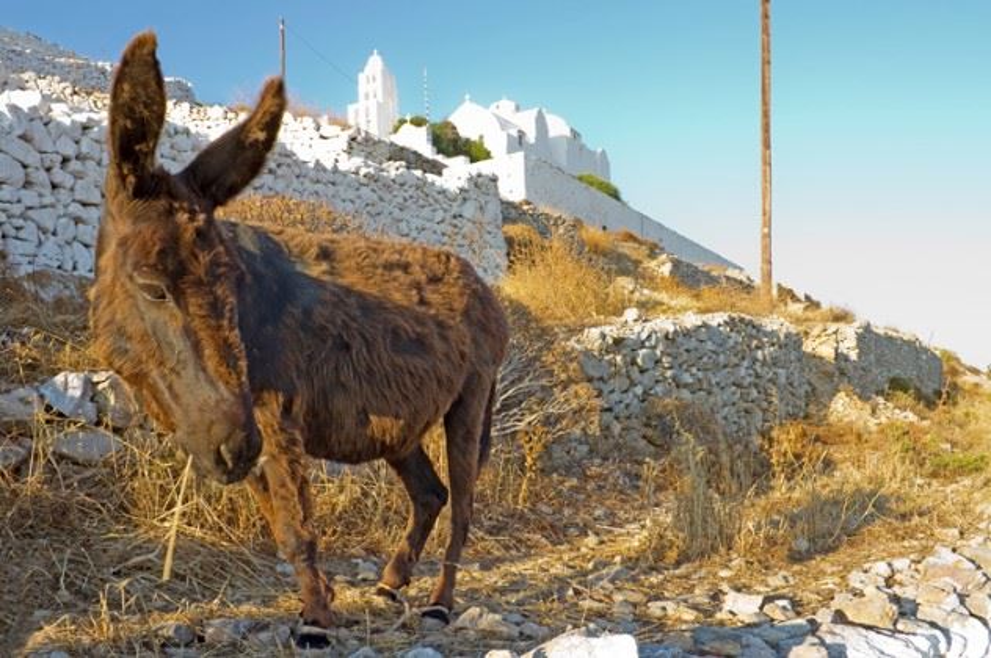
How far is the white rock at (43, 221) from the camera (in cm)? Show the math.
Edges: (25, 214), (58, 214)
True size: about 34.2 cm
Apparent size = 58 - 25 = 33 px
Focal length: about 900 px
Depth = focal length * true size / apparent size = 900 * 34.2 / 33 = 932.7 cm
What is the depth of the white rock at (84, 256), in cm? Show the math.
Edges: (81, 243), (81, 274)
True size: about 33.5 cm
Apparent size = 274 - 243 = 31 px
Depth = focal length * true size / apparent size = 900 * 33.5 / 31 = 972.6 cm
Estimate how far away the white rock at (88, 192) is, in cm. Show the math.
Edges: (72, 193), (101, 193)
True size: about 32.3 cm
Apparent size = 101 - 72 = 29 px
Depth = focal length * true size / apparent size = 900 * 32.3 / 29 = 1002.4 cm
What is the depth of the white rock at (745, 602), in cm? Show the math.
Edges: (722, 601), (762, 607)
True size: about 20.8 cm
Apparent size = sqrt((762 - 722)^2 + (607 - 601)^2) = 40 px
Depth = focal length * true size / apparent size = 900 * 20.8 / 40 = 468.0 cm
